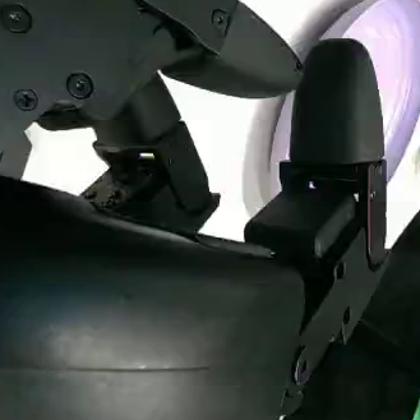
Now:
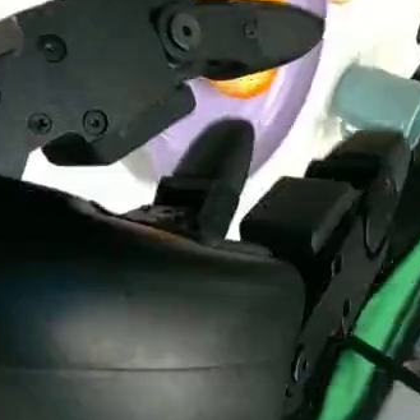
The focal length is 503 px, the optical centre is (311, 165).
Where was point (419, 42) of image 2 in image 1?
out of view
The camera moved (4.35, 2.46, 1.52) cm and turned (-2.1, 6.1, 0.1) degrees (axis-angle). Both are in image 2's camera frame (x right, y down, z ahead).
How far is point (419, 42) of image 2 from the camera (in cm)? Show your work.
In image 1: out of view, so can't triangulate
Depth by eye ≈ 77.6 cm
